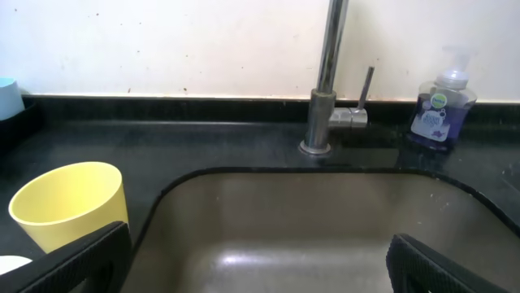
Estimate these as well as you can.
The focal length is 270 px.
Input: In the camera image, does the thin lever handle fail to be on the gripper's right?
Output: No
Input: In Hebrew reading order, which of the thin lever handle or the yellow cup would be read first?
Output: The thin lever handle
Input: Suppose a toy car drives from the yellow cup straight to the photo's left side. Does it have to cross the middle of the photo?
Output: No
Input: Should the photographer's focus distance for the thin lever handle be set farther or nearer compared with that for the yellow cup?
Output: Farther
